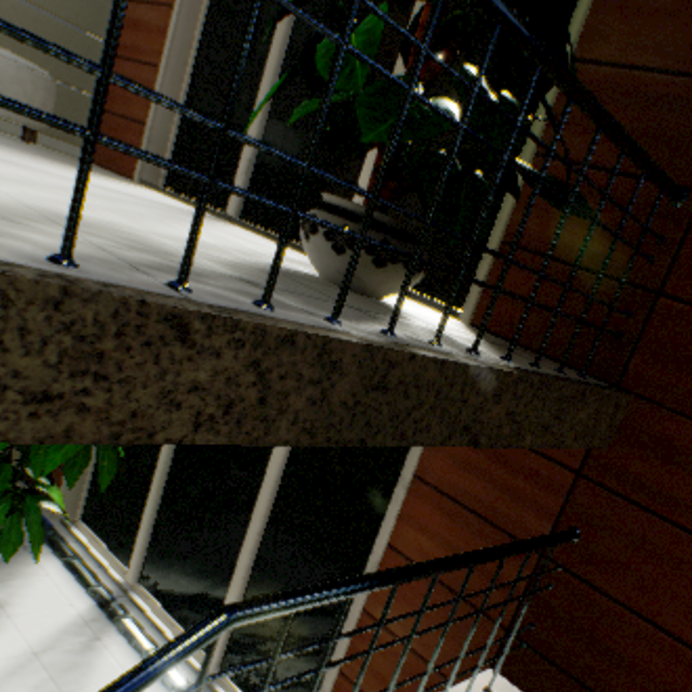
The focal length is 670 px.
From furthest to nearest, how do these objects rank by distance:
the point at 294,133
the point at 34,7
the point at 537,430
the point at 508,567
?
the point at 34,7 → the point at 294,133 → the point at 508,567 → the point at 537,430

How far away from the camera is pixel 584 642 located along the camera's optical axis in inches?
127

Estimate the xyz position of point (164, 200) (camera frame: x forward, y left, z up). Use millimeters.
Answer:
(5447, 1311, 1028)

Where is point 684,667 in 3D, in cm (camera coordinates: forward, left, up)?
(287, -163, -155)

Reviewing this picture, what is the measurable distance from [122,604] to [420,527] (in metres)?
3.41

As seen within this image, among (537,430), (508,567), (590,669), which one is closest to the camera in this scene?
(537,430)

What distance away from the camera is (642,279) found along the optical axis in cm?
331

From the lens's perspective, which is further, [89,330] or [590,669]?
[590,669]

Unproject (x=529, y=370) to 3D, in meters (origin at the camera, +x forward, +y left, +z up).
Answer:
(2.65, -0.75, -0.11)

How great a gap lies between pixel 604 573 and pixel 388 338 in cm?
204

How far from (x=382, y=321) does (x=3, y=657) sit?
4438 millimetres

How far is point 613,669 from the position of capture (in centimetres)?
310

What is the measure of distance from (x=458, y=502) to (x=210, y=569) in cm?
276

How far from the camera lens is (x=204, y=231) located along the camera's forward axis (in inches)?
146

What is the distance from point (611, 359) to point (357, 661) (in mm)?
2583

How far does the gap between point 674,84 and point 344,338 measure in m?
2.60

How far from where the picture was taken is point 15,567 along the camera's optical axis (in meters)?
6.20

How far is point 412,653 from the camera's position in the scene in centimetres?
396

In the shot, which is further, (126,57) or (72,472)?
(126,57)

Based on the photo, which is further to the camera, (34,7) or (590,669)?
(34,7)

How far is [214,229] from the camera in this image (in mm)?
4190

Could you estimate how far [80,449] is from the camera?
540cm

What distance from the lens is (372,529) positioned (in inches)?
179
